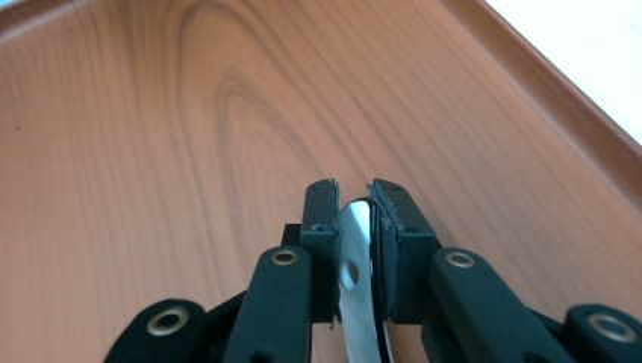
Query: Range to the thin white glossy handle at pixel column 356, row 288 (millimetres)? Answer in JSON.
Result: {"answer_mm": 84}
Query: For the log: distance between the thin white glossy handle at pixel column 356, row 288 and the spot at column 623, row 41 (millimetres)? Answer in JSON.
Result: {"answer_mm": 158}
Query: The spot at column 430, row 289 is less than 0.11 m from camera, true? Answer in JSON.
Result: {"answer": true}
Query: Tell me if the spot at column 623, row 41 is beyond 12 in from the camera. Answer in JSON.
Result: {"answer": false}
